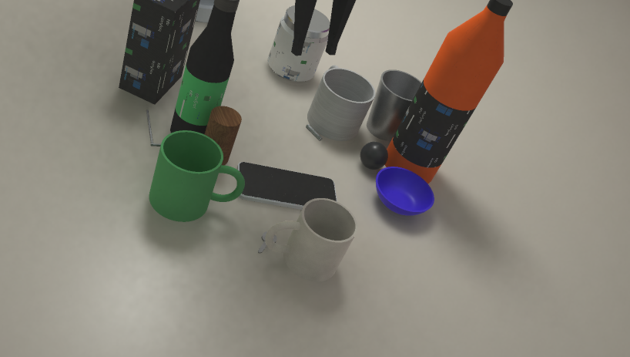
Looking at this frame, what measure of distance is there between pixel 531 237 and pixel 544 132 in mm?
333

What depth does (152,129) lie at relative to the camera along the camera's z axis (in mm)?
981

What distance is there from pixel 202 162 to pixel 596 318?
0.608 meters

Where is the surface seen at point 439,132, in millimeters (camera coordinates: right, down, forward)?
(183, -68, 1015)

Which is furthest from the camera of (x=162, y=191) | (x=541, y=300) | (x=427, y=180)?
(x=427, y=180)

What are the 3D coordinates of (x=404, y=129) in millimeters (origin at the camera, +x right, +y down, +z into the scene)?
(137, -75, 1049)

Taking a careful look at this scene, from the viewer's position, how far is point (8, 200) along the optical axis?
81.0 cm

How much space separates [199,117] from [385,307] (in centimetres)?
35.8

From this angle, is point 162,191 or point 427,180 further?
point 427,180

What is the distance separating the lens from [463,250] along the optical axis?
1.011 m

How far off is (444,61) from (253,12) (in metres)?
0.483

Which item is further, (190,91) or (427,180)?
(427,180)

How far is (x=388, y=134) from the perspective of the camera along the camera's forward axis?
44.78 inches

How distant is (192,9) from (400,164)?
1.276ft

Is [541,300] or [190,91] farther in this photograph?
[541,300]

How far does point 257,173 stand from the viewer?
38.31 inches

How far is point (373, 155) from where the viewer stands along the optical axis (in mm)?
1049

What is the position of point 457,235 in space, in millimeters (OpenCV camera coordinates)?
(213, 85, 1032)

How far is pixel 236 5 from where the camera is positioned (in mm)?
857

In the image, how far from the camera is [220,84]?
3.017ft

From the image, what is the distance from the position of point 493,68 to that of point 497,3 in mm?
87

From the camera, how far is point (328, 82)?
112.1 centimetres

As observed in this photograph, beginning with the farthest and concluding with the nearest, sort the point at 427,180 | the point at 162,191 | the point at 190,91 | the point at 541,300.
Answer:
the point at 427,180 > the point at 541,300 > the point at 190,91 > the point at 162,191
